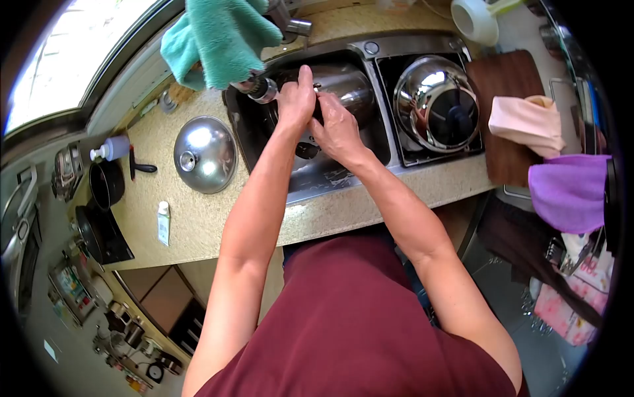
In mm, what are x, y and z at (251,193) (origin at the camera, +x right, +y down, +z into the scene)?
(-85, -17, 289)

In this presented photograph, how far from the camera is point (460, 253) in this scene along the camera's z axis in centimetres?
63.5

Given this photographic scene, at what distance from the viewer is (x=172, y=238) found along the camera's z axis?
634 millimetres

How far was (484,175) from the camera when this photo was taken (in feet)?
1.42

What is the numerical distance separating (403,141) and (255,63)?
48.5 cm

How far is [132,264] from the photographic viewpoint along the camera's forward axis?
0.77 m

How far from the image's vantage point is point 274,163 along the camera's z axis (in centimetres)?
29.5

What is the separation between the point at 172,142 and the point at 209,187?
19.6 cm

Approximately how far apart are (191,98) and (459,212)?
4.066 feet

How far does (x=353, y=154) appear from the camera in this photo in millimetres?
320

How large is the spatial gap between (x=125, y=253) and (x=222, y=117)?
936mm

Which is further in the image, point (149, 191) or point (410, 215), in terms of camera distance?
point (149, 191)

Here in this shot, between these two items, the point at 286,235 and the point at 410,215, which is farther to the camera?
the point at 286,235

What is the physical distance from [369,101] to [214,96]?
1.341 feet

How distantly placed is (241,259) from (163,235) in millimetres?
574

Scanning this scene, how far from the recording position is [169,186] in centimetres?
55.4

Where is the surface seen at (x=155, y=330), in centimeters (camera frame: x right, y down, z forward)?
(-139.8, 113.5, 117.3)

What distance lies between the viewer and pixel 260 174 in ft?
0.96

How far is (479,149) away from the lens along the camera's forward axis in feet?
1.39

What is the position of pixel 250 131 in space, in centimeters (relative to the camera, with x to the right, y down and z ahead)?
(-17.1, -21.2, 54.2)
